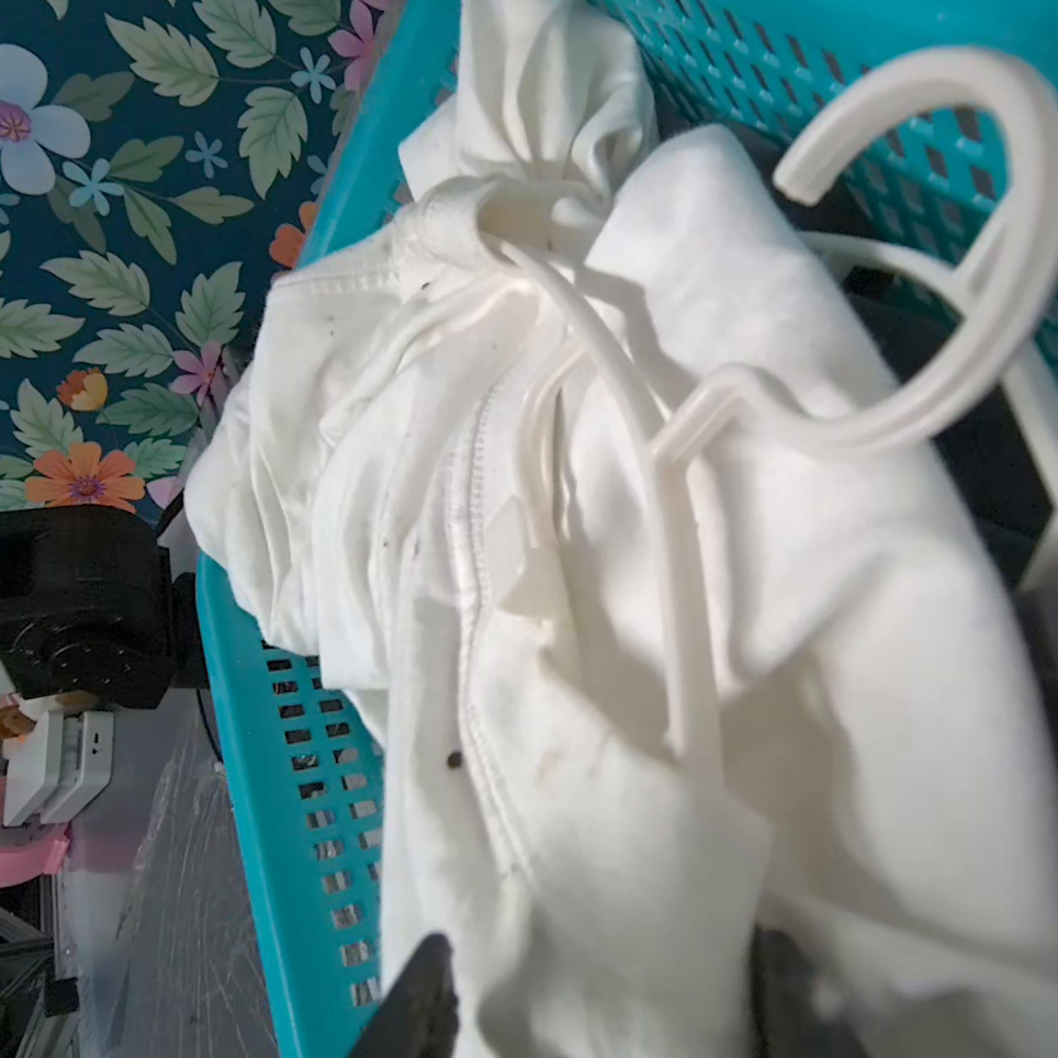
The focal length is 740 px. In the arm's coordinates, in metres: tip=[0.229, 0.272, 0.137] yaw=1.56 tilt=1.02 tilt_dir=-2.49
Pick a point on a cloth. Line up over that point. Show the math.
Cloth: pixel (871, 875)
Spot straight below the gripper: (651, 959)
Error right in the image: about 0.032 m
Error up in the image: about 0.012 m
Image right, in the arm's axes = (cos(yaw), sin(yaw)) = (cos(1.56), sin(1.56)) = (0.011, 1.000)
Image up, in the arm's axes = (-sin(yaw), cos(yaw)) = (-1.000, 0.011)
Move = error right * image right + error up * image up = 0.032 * (0.011, 1.000) + 0.012 * (-1.000, 0.011) = (-0.012, 0.032) m
Goal = tip + move = (0.229, 0.272) + (-0.012, 0.032) = (0.217, 0.304) m
Length of the move = sqrt((-0.012)^2 + 0.032^2) = 0.034 m
Lined up to begin with (within 0.02 m)? 0.034 >= 0.02, so no
